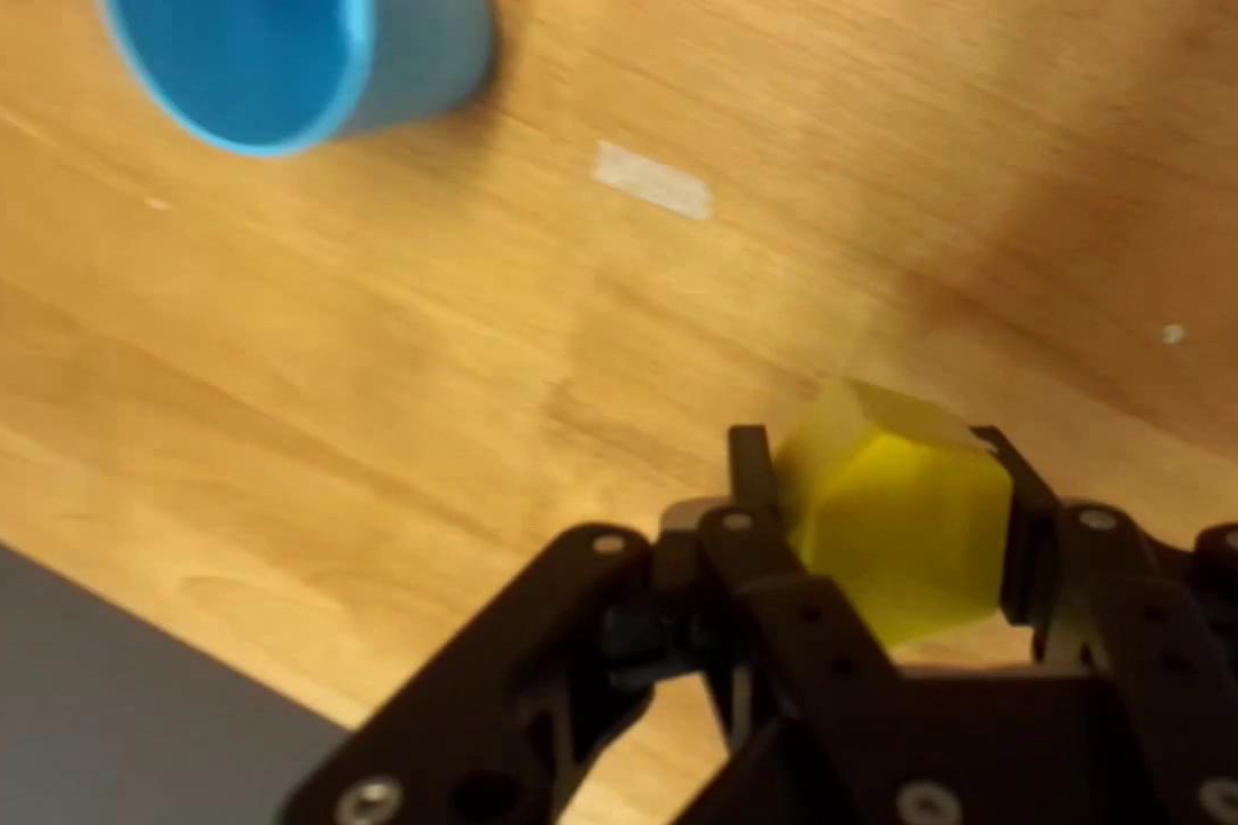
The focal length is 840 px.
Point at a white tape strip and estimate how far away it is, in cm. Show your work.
Location: (652, 180)
Edges: (594, 159), (710, 205)
Apparent size = sqrt((710 - 594)^2 + (205 - 159)^2) = 125 px
Real size: about 4.3 cm
Distance = focal length * real size / apparent size = 840 * 4.3 / 125 = 28.9 cm
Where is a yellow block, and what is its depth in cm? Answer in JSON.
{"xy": [917, 528], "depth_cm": 14.0}
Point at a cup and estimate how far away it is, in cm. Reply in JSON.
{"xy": [430, 52], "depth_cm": 25.1}
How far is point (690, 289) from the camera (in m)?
0.29
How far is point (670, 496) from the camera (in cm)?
32.2
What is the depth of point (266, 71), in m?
0.26
